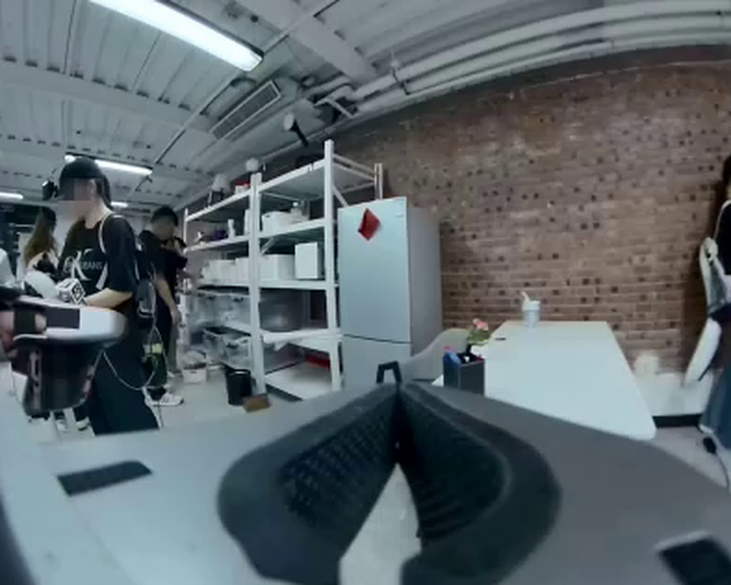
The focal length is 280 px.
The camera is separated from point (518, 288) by 5.7 feet.
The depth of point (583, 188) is 4.6 feet.
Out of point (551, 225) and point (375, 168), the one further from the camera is point (375, 168).
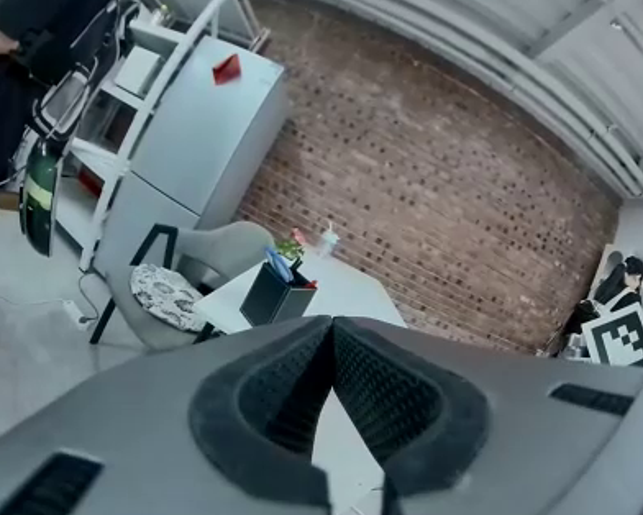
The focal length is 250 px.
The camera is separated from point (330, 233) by 4.7 feet.
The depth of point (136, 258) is 3.0 feet.
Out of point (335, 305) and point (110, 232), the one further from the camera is point (110, 232).
